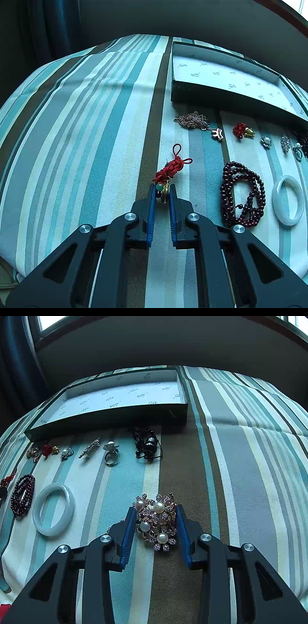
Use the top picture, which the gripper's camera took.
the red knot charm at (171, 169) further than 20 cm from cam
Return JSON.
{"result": false}
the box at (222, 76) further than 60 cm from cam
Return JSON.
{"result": false}
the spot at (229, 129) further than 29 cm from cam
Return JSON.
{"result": false}
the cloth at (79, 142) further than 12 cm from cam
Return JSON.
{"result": true}
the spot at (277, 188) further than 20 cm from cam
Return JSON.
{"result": false}
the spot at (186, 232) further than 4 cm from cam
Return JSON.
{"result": true}
